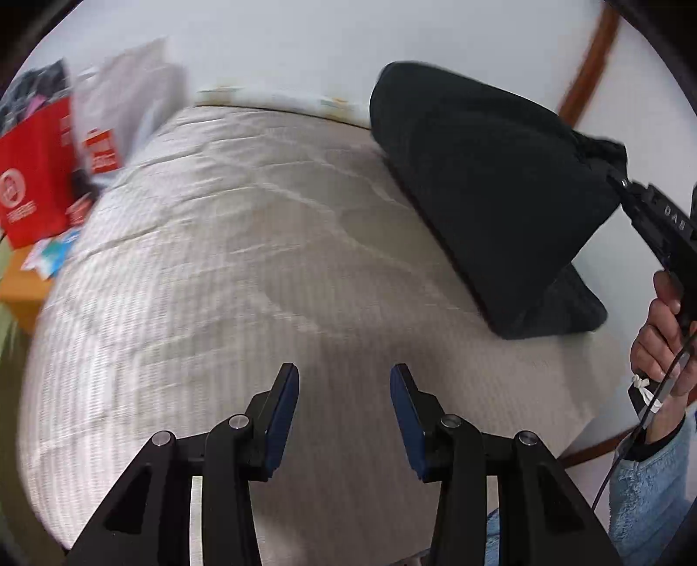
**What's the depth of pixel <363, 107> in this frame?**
About 471 mm from the camera.

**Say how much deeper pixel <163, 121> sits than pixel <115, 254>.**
Roughly 193 mm farther from the camera.

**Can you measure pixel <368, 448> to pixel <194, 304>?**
Somewhere around 142 mm.

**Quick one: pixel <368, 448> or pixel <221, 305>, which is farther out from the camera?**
It's pixel <221, 305>.

